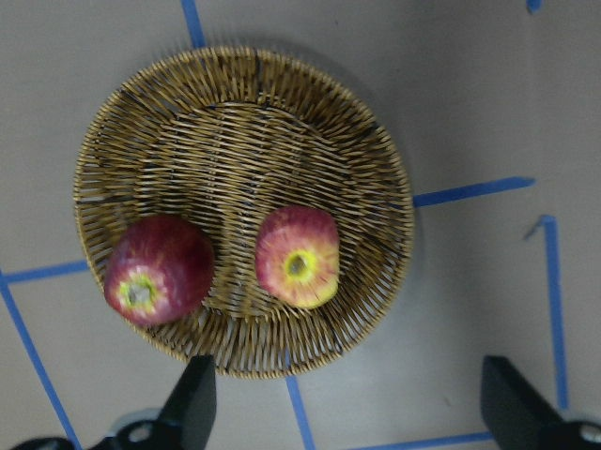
Prompt: From the camera, how far is the surface at (456,347), in millimetres? Answer in JSON.
Response: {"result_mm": 396}

Prompt: closer to camera: the surface at (40,384) or the surface at (490,232)? Answer in JSON.
Response: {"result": "surface at (490,232)"}

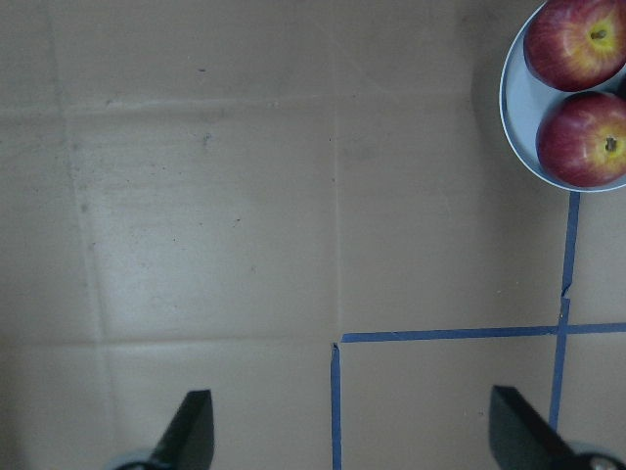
Prompt: From the camera, how far is the surface at (301,69), in millimetres? Answer in JSON.
Response: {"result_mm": 411}

Prompt: closer to camera: the surface at (311,78) or the surface at (39,449)? Answer in JSON.
Response: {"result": "surface at (311,78)"}

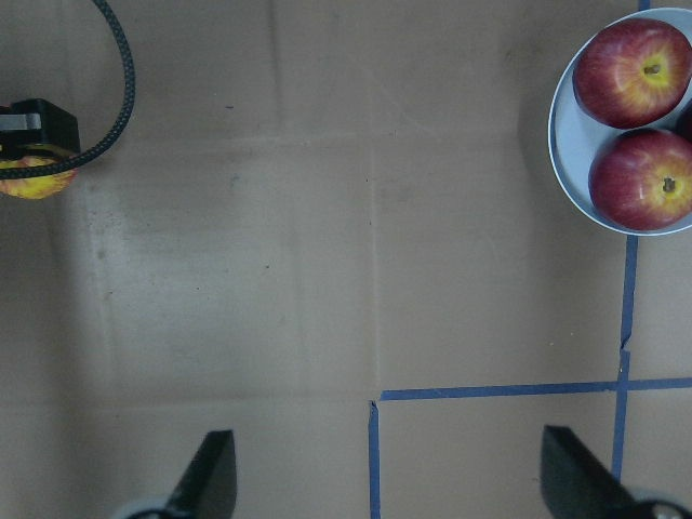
Prompt: From the camera, how far is the surface at (597,292), in millimetres? Answer in JSON.
Response: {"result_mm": 457}

Prompt: closer to camera: the surface at (655,476) or the surface at (599,467)? Answer in JSON.
Response: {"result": "surface at (599,467)"}

